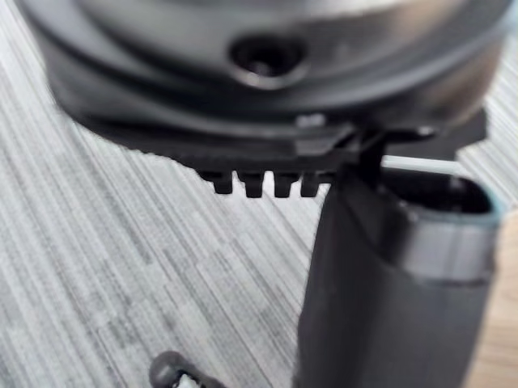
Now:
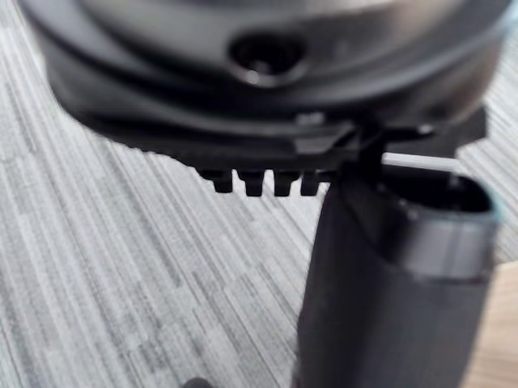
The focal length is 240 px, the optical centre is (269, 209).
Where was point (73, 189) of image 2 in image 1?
[31, 165]
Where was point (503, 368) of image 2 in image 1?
hidden
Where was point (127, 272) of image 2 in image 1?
[93, 251]
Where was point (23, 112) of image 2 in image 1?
out of view
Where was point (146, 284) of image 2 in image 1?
[114, 262]
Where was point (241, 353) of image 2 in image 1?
[214, 326]
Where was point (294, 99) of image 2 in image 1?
moved
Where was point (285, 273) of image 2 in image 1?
[259, 248]
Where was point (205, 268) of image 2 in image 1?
[176, 245]
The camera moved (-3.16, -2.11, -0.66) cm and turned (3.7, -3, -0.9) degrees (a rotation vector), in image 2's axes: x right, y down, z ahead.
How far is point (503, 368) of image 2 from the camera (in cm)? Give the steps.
Match in image 1: hidden, so can't triangulate
Estimated depth ≈ 26.5 cm
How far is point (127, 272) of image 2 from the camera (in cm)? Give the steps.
Match in image 1: (93, 251)
Lens distortion: small
Corrected for the turn = (93, 251) rotated by (-3.7, 3, 0.9) degrees = (109, 263)
Disparity in x = 109 − 127 = -18 px
Pixels from centre = 109 − 269 = -160 px
Depth = (focal length × move right − pixels from centre × move ahead) / disparity = (240 × (-3.16) − (-160) × (-0.66)) / (-18) = (-758.4 − 105.6) / (-18) = -864 / (-18) = 48.0 cm
